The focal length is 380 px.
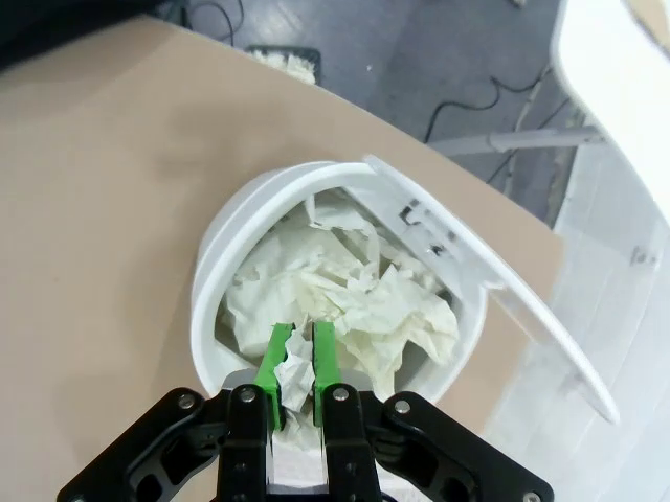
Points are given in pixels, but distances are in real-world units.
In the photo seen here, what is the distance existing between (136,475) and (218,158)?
0.726 ft

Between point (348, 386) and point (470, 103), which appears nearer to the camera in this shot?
point (348, 386)

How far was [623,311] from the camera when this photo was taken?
108.0 centimetres

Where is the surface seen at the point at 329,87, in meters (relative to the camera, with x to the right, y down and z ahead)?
(-0.021, -0.557, 1.137)

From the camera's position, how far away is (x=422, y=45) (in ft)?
3.991

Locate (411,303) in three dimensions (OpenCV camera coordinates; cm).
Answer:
(3.5, 2.0, 17.0)

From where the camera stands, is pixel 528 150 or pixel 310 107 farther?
pixel 528 150

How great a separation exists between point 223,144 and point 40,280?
173 mm

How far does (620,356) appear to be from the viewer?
1.035 meters

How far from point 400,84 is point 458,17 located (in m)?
0.438

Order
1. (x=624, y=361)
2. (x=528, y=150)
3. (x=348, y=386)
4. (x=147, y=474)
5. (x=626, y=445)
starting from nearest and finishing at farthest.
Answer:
(x=147, y=474)
(x=348, y=386)
(x=626, y=445)
(x=624, y=361)
(x=528, y=150)

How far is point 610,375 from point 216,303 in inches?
55.22

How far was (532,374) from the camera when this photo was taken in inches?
52.97

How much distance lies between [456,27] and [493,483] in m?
1.586

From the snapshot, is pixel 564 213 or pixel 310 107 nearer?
pixel 310 107

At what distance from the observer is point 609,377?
3.420 ft

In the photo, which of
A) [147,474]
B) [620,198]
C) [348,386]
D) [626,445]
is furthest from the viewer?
[620,198]

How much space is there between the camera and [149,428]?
8.6 cm

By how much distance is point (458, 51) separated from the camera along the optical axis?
50.00 inches

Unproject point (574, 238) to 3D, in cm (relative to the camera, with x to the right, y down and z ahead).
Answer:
(100.3, -9.1, 138.4)

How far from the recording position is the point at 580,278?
1.299 metres

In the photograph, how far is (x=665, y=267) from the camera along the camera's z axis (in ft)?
3.146

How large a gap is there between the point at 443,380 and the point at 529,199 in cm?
154.9
